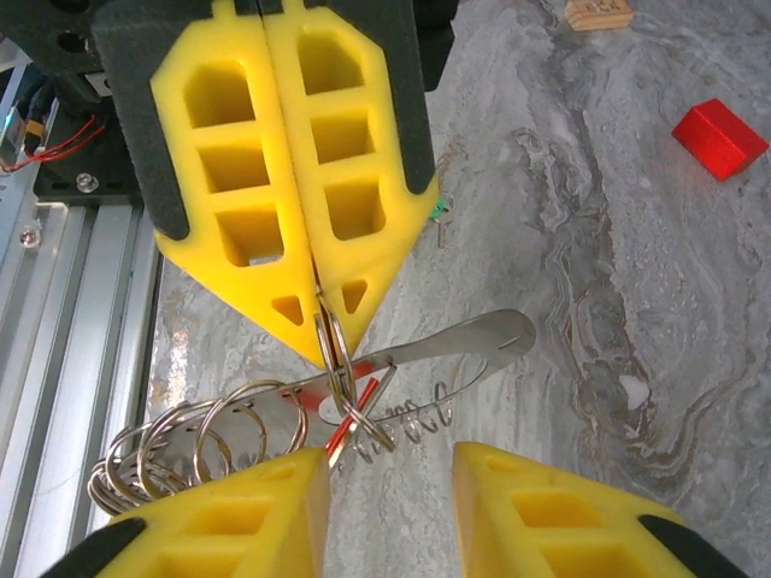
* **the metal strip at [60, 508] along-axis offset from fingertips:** 9.8 cm.
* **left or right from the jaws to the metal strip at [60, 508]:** Left.
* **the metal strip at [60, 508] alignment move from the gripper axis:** 16.6 cm to the left, 13.0 cm down.
